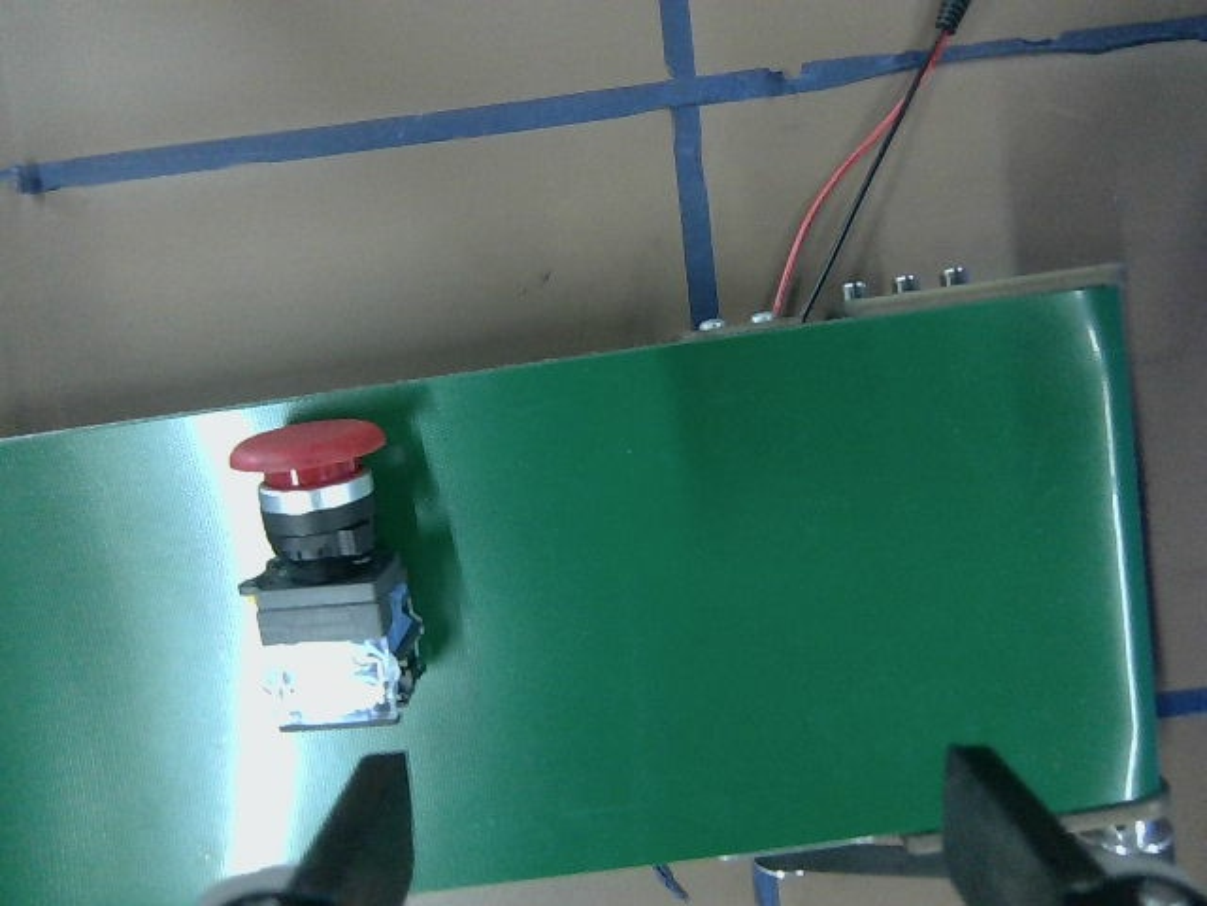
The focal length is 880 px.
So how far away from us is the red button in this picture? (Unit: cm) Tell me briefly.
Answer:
In camera coordinates, the red button has a depth of 23.0 centimetres.
